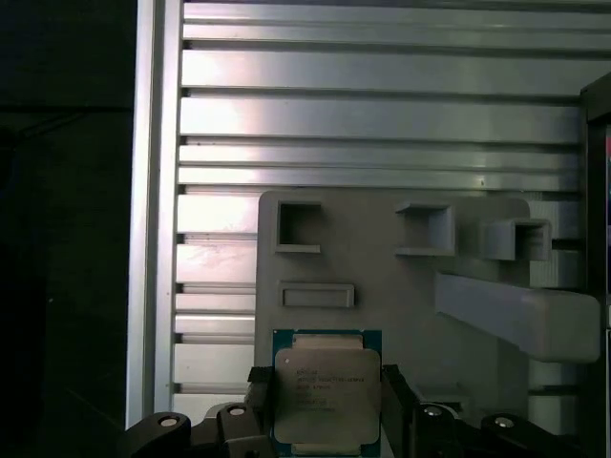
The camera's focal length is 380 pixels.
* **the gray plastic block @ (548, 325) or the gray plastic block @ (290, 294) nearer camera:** gray plastic block @ (548, 325)
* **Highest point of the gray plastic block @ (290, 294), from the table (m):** 0.019
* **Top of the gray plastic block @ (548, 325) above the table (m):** 0.147
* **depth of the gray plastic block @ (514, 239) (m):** 0.261
